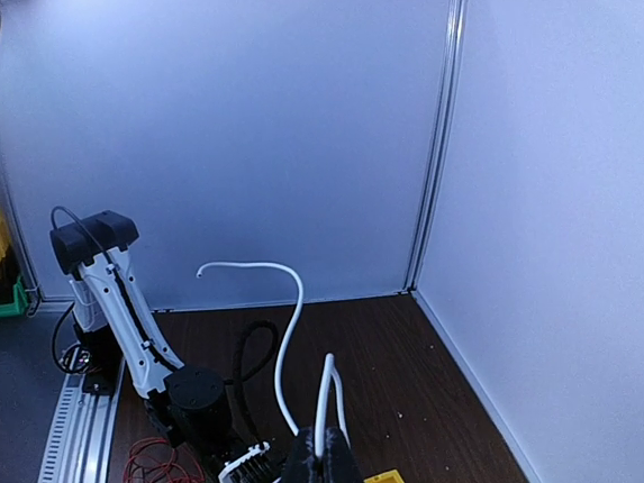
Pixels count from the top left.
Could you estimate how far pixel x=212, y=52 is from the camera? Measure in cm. The camera is 65.2 centimeters from pixel x=212, y=52.
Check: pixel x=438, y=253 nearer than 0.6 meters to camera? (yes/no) no
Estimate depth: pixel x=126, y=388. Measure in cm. That's 63.8 centimeters.
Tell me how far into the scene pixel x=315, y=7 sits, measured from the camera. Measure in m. About 0.653 meters from the camera.
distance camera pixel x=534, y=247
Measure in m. Estimated at 0.591 meters.
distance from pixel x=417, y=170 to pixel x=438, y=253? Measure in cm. Estimated: 21.0 centimeters.
